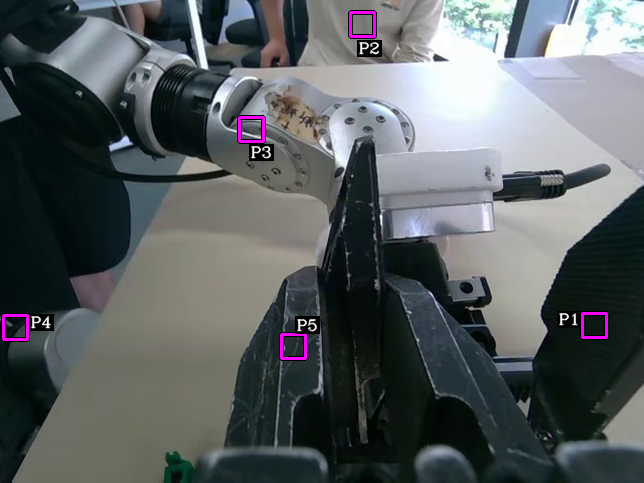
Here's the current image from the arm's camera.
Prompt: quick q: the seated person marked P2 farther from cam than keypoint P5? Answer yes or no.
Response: Yes

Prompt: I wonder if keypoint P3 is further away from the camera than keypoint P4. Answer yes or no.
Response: No

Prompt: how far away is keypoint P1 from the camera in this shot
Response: 8.4cm

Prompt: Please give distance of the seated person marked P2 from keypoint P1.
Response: 108.7cm

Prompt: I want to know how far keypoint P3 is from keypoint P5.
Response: 17.7cm

